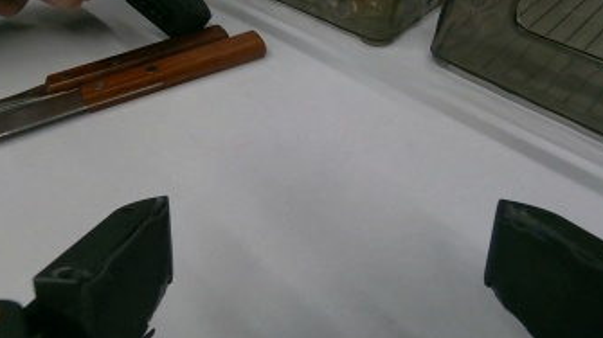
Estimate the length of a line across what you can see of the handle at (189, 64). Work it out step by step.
Physical span ≈ 9.7 cm
Opposite edges: (82, 99), (262, 41)
Span in the image = √((262 - 82)² + (99 - 41)²) = 189 px
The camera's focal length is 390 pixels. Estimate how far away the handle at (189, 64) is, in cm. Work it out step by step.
Distance = focal length · physical span / span in the image = 390 · 9.7 / 189 = 20.0 cm
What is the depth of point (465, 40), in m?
0.187
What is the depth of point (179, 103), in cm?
19.7
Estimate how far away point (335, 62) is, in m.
0.213
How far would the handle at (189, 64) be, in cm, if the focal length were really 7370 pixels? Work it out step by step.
Distance = focal length · physical span / span in the image = 7370 · 9.7 / 189 = 378.2 cm
